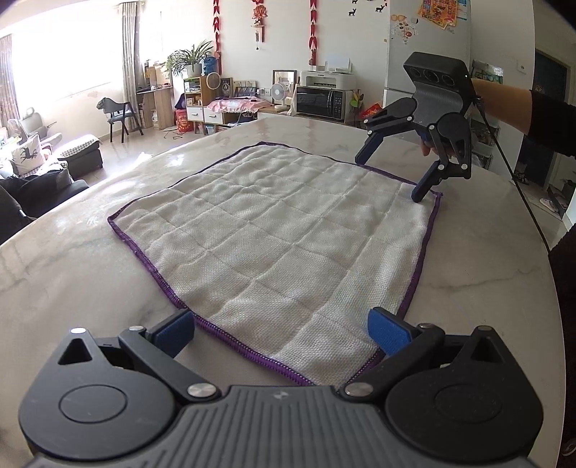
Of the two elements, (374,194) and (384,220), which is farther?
(374,194)

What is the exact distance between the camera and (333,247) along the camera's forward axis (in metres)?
0.202

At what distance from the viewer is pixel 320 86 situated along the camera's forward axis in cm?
192.6

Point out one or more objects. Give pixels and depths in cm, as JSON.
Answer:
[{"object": "marble tabletop", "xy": [72, 274], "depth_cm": 17.8}]

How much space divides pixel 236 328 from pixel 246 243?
79 mm

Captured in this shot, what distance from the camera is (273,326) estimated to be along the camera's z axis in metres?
0.148

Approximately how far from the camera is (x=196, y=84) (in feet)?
9.290

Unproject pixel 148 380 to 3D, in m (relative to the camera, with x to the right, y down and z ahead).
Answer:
(-0.034, 0.034, 0.057)

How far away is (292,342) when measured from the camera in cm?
14.0

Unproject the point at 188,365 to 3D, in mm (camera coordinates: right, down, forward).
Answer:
(-49, 63, 127)

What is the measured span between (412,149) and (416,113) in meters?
0.173

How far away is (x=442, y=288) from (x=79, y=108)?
5.071 m

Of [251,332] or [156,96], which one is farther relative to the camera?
[156,96]

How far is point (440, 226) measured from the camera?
22.9 cm

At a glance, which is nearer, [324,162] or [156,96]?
[324,162]

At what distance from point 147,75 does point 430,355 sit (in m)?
5.424

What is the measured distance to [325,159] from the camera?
35.6 centimetres

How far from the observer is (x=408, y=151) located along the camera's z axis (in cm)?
41.0
